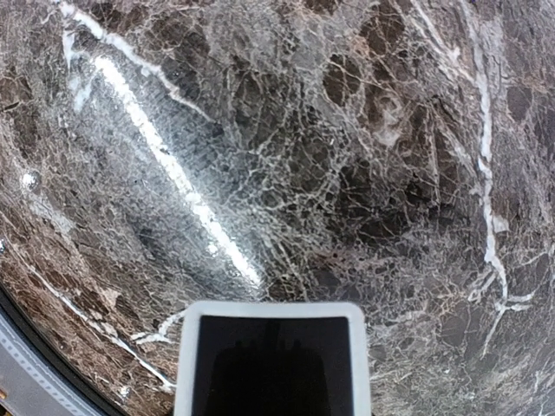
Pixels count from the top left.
How far away does the spot at (501, 263) sit from the point where this was shot? Use a full sentence.
Relative to the camera, the spot at (501, 263) sits at a depth of 123 millimeters.

Say the depth of the spot at (371, 237). Use a full sentence.
The spot at (371, 237) has a depth from the camera of 127 millimeters.

What depth would a depth sensor at the camera report for the spot at (270, 278)? Use a full sentence.
The spot at (270, 278) appears at a camera distance of 141 millimeters.

What depth does the camera see the spot at (522, 226) at? Use a full sentence.
The spot at (522, 226) has a depth from the camera of 114 millimeters.

Work out how far the spot at (94, 146) is from the camera's viewpoint. Use a full sentence.
Relative to the camera, the spot at (94, 146) sits at a depth of 126 millimeters.

Range to the spot at (255, 276)? Tell me briefly.
The depth at the spot at (255, 276) is 141 millimeters.

Checking: how far is the spot at (381, 323) from my camera right now? Use a full sentence.
The picture puts the spot at (381, 323) at a depth of 144 millimeters.

